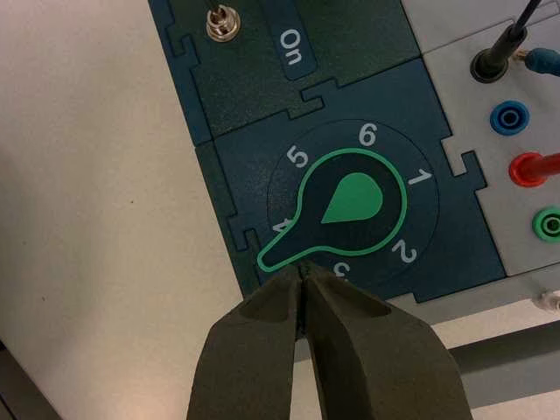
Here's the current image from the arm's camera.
I want to know how far the surface at (125, 146) is from the camera.
=> Roughly 0.281 m.
From the camera, how far is the surface at (396, 18)?
=> Roughly 0.159 m.
How far from the camera would you say the knob @ (351, 210) is?
=> Roughly 0.142 m.
Using depth, how far is the surface at (187, 92) from the knob @ (351, 210)?
=> Roughly 0.098 m.
how far past the surface at (279, 33) is the surface at (148, 298), depth-wise
=> Roughly 0.108 m.
